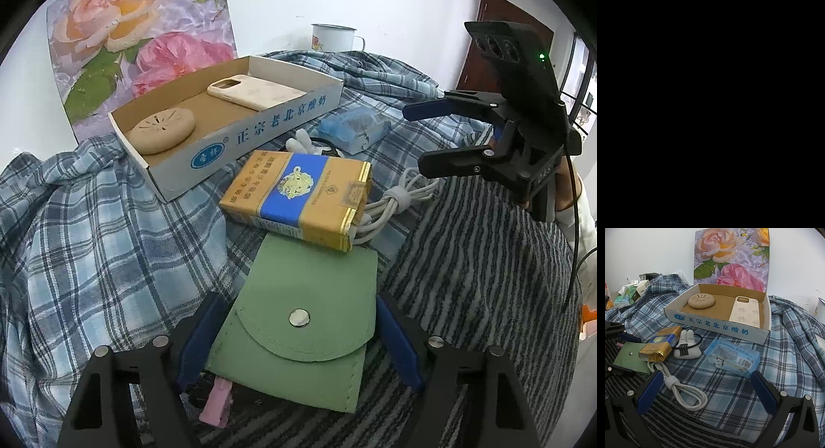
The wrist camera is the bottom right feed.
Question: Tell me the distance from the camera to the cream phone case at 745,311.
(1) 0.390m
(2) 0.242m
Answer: (2) 0.242m

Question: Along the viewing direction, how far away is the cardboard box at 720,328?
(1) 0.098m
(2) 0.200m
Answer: (2) 0.200m

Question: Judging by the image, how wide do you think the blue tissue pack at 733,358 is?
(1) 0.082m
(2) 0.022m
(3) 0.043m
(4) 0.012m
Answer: (3) 0.043m

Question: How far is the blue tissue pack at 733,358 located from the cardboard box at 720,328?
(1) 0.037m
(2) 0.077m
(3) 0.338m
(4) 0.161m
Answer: (2) 0.077m

